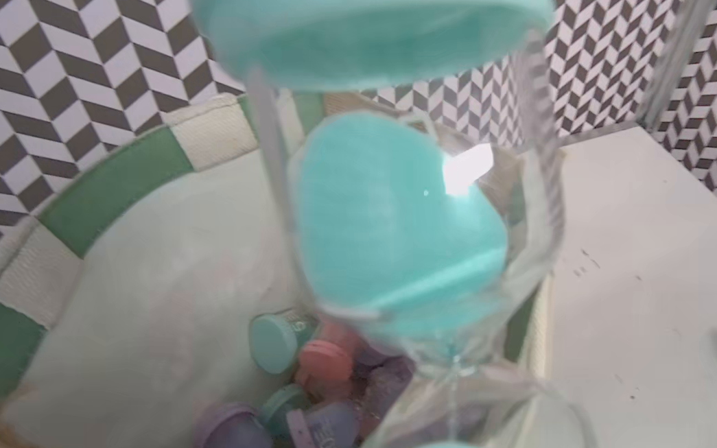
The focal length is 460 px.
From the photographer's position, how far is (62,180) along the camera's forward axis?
493mm

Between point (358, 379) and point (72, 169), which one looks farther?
point (72, 169)

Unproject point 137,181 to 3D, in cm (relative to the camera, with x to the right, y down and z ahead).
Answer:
(-11.5, -2.2, 28.6)

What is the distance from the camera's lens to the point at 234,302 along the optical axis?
372mm

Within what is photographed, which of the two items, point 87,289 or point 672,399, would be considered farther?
point 672,399

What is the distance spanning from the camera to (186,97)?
1.560ft

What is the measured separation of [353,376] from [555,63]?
1.550 ft

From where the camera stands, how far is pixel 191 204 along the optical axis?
0.32m

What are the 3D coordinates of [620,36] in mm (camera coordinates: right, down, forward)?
(382, -258, 601)

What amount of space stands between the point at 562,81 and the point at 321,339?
1.616 feet

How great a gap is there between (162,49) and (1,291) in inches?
10.59

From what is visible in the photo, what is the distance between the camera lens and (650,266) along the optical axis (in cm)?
50.6

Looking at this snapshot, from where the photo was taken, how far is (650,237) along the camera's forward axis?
53.5 centimetres

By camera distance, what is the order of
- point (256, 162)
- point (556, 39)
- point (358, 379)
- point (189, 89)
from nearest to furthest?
point (256, 162) < point (358, 379) < point (189, 89) < point (556, 39)

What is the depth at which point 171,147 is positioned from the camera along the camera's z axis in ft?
0.96

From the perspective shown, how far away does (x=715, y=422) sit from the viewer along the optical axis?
38.5 cm

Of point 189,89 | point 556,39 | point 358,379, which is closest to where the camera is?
point 358,379

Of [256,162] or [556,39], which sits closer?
[256,162]

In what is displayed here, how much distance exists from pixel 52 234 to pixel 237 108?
0.374ft

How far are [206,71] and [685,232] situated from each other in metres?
0.59

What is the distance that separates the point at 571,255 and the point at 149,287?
17.11 inches

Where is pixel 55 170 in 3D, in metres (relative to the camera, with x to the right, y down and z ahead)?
(-0.262, -0.046, 0.486)

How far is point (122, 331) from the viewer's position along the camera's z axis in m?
0.29
